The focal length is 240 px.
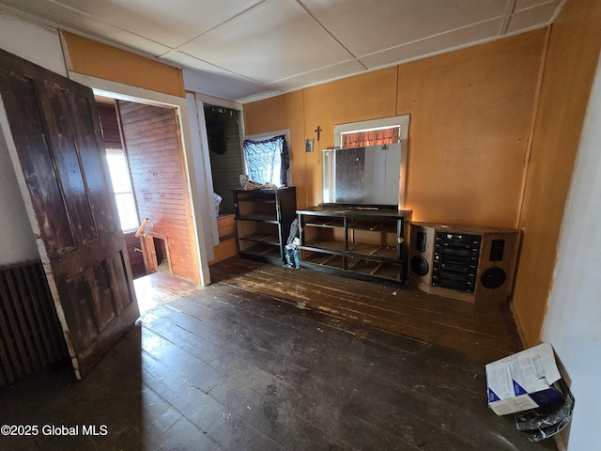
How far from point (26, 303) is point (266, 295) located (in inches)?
75.5

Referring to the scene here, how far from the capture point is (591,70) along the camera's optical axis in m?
1.26

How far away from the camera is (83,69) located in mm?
2000

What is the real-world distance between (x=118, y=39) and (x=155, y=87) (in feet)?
1.51

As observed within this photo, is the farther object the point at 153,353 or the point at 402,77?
the point at 402,77

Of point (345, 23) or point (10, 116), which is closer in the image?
point (10, 116)

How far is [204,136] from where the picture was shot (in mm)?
3566

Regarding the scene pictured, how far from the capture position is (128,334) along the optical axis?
2.22 meters

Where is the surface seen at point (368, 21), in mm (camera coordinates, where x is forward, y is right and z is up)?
(1934, 550, 1649)

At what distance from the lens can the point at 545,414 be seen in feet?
4.02

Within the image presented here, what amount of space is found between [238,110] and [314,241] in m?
2.59

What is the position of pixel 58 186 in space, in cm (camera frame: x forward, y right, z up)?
(166, -167, 27)

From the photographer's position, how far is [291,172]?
3.83m

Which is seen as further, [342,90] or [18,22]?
[342,90]

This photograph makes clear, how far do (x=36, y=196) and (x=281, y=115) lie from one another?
10.0ft

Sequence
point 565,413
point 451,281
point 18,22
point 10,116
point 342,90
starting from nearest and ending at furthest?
1. point 565,413
2. point 10,116
3. point 18,22
4. point 451,281
5. point 342,90

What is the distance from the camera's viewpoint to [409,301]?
2.55 m

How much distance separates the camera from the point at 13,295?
167 cm

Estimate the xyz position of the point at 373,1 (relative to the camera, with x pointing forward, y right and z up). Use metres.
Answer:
(1.70, 0.52, 1.59)

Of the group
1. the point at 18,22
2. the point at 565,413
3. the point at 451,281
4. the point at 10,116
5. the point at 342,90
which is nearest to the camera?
the point at 565,413

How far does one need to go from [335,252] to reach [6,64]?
3096 mm

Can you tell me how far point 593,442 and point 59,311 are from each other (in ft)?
9.37

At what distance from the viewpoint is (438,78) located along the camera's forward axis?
2619mm
